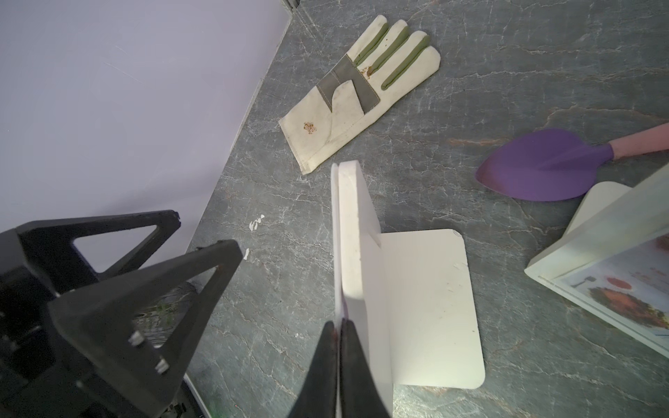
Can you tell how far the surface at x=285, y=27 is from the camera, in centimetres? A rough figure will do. ~52 centimetres
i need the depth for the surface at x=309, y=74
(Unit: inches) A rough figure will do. ~17 inches
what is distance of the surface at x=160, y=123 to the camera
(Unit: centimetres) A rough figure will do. ~42 centimetres
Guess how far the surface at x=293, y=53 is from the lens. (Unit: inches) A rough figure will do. ~18 inches
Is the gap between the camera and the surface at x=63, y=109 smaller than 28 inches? Yes
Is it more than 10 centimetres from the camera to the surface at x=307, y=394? No
